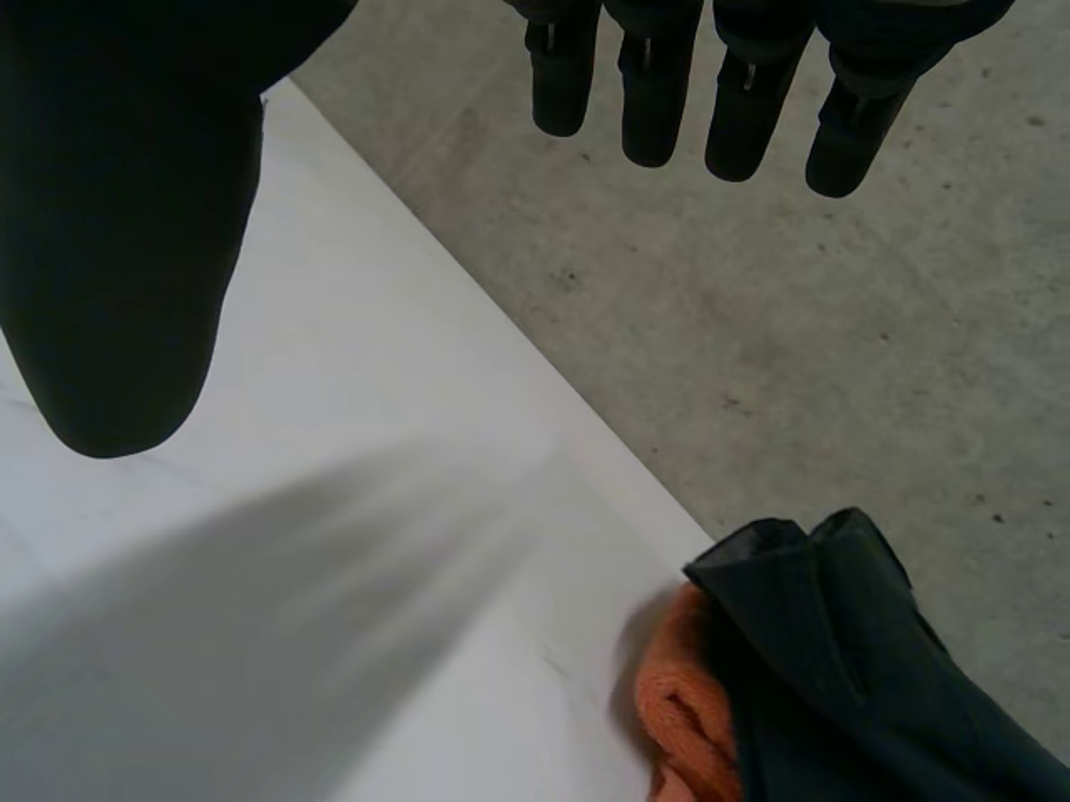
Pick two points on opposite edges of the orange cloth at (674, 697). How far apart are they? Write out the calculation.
Physical size ≈ 3.9 cm
Opposite edges: (635, 704), (725, 690)
Apparent size = √((725 − 635)² + (704 − 690)²) = 91 px
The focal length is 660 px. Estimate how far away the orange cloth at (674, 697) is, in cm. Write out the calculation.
Distance from the camera = focal length × physical size / apparent size = 660 × 3.9 / 91 = 28.3 cm
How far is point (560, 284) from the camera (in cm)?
67.5
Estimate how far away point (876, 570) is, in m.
0.252
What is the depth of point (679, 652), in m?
0.300
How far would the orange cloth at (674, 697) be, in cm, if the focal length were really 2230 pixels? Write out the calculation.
Distance from the camera = focal length × physical size / apparent size = 2230 × 3.9 / 91 = 95.6 cm
